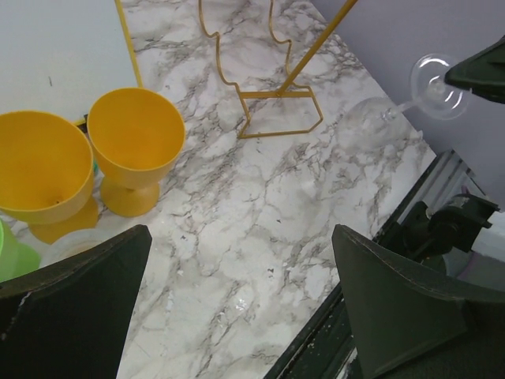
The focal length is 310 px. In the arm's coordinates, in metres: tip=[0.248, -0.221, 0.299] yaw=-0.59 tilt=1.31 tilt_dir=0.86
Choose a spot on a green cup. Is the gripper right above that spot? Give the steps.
Green cup: pixel (13, 253)
Spot straight below the gripper: (160, 292)
Error right in the picture ≈ -0.125 m
Error up in the picture ≈ 0.009 m
Picture right, in the arm's axes = (cos(yaw), sin(yaw)) = (cos(-0.59), sin(-0.59)) = (0.831, -0.556)
Picture up, in the arm's axes = (-sin(yaw), cos(yaw)) = (0.556, 0.831)
Move = error right × picture right + error up × picture up = -0.125 × (0.831, -0.556) + 0.009 × (0.556, 0.831) = (-0.099, 0.077) m
New position = tip + move = (0.248, -0.221) + (-0.099, 0.077) = (0.149, -0.144) m
Distance to move = √((-0.099)² + 0.077²) = 0.125 m
Lined up (within 0.02 m)? 0.125 ≥ 0.02, so no
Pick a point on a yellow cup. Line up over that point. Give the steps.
Yellow cup: pixel (136, 126)
Spot straight below the gripper: (160, 292)
Error right in the picture ≈ -0.059 m
Error up in the picture ≈ 0.154 m
Picture right, in the arm's axes = (cos(yaw), sin(yaw)) = (cos(-0.59), sin(-0.59)) = (0.831, -0.556)
Picture up, in the arm's axes = (-sin(yaw), cos(yaw)) = (0.556, 0.831)
Move = error right × picture right + error up × picture up = -0.059 × (0.831, -0.556) + 0.154 × (0.556, 0.831) = (0.037, 0.161) m
New position = tip + move = (0.248, -0.221) + (0.037, 0.161) = (0.285, -0.060) m
Distance to move = √(0.037² + 0.161²) = 0.165 m
Lined up to begin with (within 0.02 m)? 0.165 ≥ 0.02, so no
